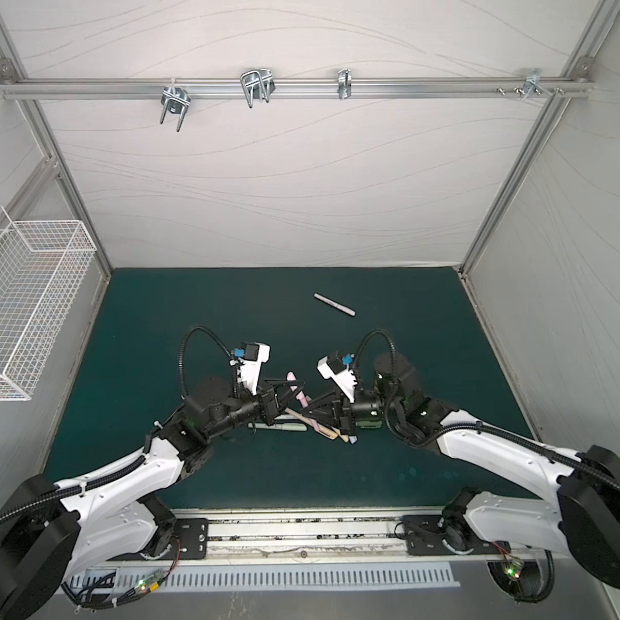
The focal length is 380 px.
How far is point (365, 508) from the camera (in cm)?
80.1
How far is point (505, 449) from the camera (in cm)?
51.7
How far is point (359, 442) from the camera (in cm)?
88.0
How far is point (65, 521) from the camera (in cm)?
42.1
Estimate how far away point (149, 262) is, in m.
1.24
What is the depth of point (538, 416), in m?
0.97
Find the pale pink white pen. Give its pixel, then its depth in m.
(336, 304), 1.150 m
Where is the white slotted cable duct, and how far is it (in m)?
(331, 575), 0.719 m
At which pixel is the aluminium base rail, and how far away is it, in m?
(250, 539), 0.763 m
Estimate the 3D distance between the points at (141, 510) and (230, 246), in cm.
77.3
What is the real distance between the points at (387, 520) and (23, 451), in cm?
80.6
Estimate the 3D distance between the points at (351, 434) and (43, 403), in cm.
74.3
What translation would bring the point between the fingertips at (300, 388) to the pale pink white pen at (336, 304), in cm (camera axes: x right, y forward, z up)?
13.6, 40.8, 16.6
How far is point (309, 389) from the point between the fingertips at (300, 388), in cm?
1.7
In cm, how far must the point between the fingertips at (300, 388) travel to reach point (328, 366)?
8.3
